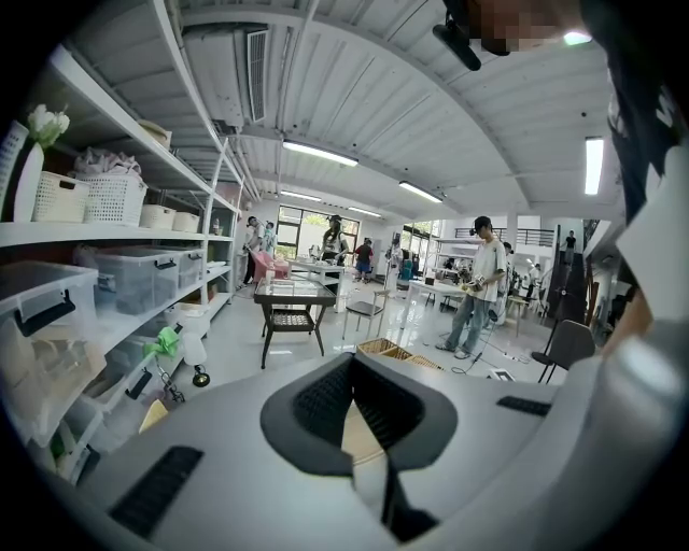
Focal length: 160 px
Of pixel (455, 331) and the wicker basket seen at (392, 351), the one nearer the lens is the wicker basket seen at (392, 351).
